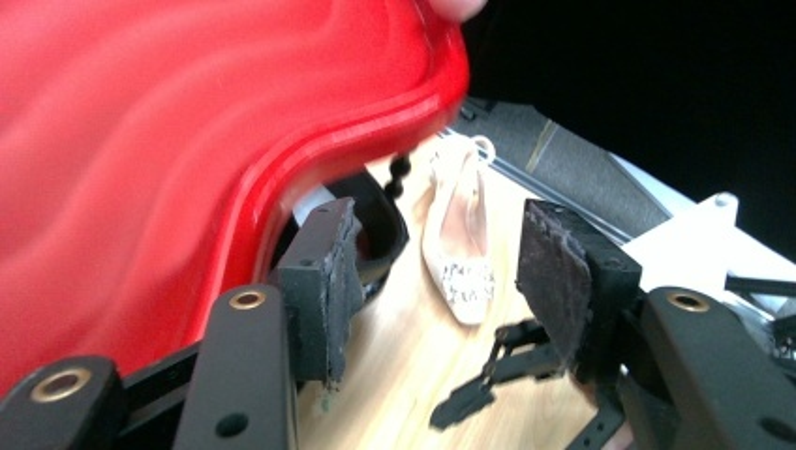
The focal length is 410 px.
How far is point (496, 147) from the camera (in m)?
1.53
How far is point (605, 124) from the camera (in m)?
1.32
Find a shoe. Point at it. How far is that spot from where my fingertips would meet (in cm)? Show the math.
Where the fingertips would meet: pixel (434, 232), depth ≈ 11.2 cm
Shoe: pixel (455, 233), depth ≈ 50.2 cm
Ahead = object depth − fingertip depth = 50.2 − 11.2 = 39.0 cm
Right of the fingertips ≈ 6.0 cm
Down from the fingertips ≈ 0.8 cm
Distance = √(ahead² + right² + down²) = √(39.0² + 6.0² + 0.8²) = 39.5 cm
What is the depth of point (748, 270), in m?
1.35
